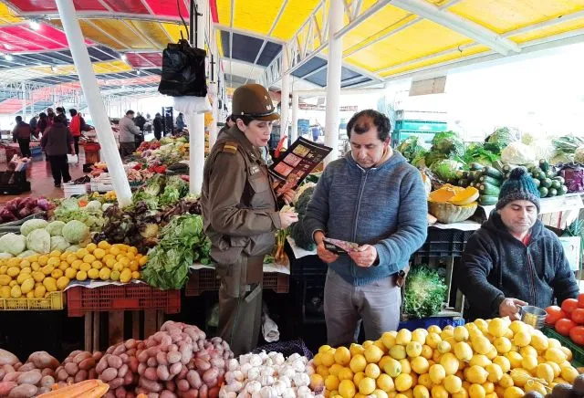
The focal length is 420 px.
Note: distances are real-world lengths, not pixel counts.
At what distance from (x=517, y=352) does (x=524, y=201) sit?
3.08ft

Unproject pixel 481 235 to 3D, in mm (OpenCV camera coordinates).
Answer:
(1093, 213, 2400)

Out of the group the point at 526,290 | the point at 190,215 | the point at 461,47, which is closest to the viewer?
the point at 526,290

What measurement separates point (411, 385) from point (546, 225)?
10.8ft

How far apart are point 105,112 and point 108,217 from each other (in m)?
1.20

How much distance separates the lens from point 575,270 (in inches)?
136

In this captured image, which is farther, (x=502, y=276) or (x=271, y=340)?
(x=271, y=340)

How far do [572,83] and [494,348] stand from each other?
7.37 m

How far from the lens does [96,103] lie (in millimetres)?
4262

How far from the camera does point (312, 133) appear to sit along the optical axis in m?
17.7

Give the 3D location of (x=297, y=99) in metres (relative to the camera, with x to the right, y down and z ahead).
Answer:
(0.15, -2.90, 12.18)

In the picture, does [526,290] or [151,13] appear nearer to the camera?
[526,290]

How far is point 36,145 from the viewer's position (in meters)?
16.0

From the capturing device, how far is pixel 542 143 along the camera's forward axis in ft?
15.4

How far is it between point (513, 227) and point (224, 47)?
12058 mm

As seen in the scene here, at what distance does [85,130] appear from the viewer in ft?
55.9

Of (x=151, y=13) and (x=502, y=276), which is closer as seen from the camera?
(x=502, y=276)

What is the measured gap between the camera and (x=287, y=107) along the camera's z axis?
12.5m

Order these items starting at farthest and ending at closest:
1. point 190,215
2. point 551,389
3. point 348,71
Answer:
point 348,71
point 190,215
point 551,389

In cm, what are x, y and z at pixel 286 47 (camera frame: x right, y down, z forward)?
(-12, -376, 1029)

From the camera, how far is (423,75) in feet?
26.6

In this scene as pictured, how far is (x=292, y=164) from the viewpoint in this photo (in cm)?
253

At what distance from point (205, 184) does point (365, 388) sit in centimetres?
137
